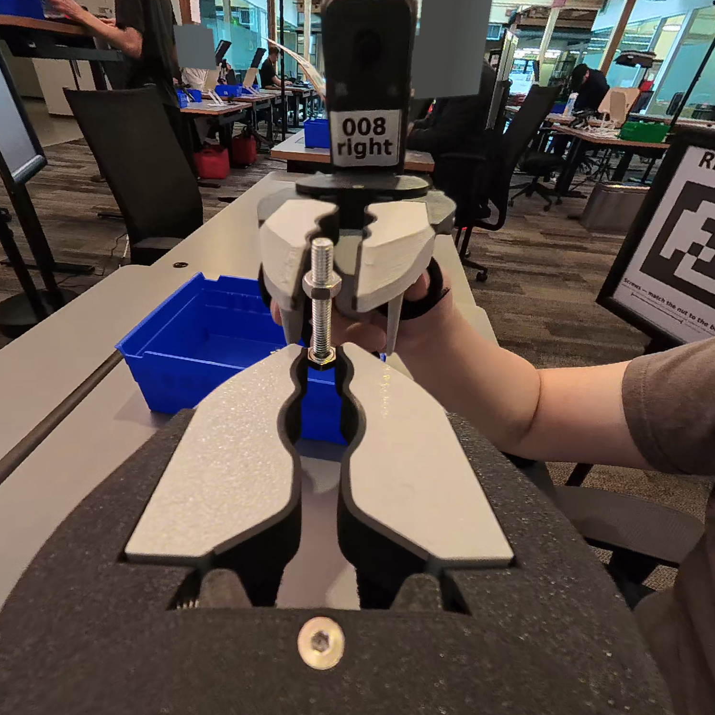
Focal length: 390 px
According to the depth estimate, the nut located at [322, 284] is 110 mm from the camera.
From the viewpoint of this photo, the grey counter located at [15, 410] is 432 mm away.
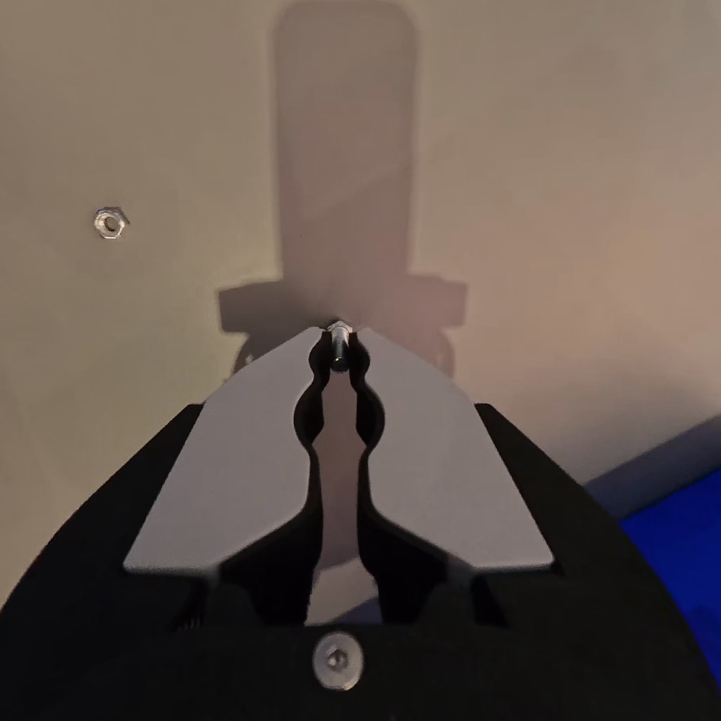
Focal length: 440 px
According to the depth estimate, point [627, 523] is 205 mm from the camera.
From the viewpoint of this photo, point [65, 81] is 139 mm away.
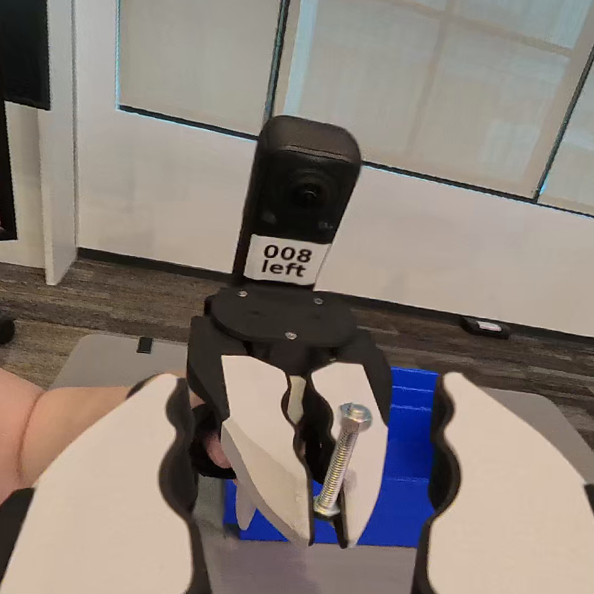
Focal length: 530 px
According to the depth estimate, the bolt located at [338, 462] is 163 mm from the camera.
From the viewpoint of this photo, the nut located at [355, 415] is 156 mm away.
